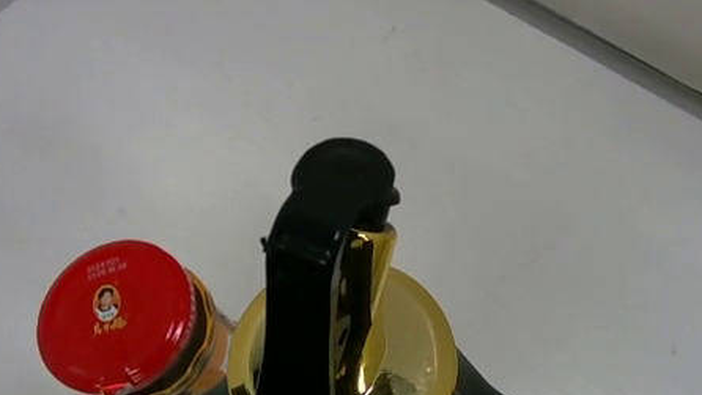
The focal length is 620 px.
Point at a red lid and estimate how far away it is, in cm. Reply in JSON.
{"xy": [118, 310], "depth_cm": 24.6}
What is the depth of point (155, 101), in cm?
46.3
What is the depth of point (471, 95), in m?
0.43
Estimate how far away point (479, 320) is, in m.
0.37
